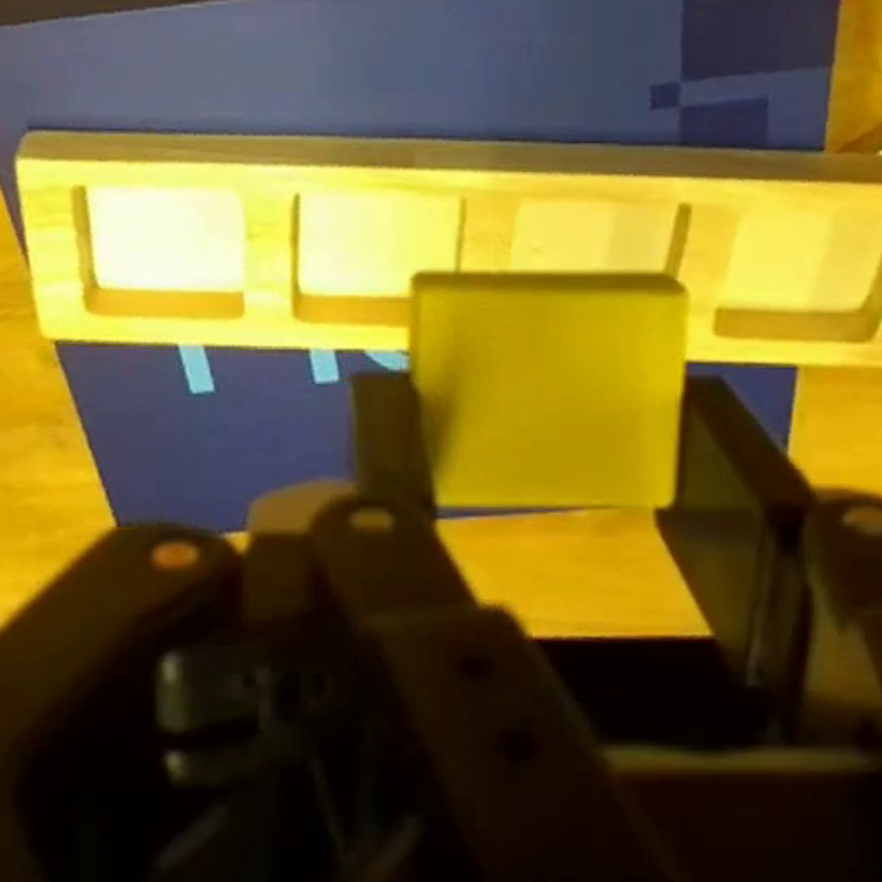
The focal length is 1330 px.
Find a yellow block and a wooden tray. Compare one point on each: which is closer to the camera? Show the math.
Yellow block: at (553, 381), depth: about 16.2 cm
Wooden tray: at (268, 247), depth: about 31.0 cm
Depths: 16.2 < 31.0
Closer to the camera: yellow block
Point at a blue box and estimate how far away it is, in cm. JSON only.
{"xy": [392, 55], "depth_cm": 29.0}
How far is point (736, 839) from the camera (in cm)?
8.9
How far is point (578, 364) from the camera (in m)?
0.16
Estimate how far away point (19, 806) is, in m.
0.09
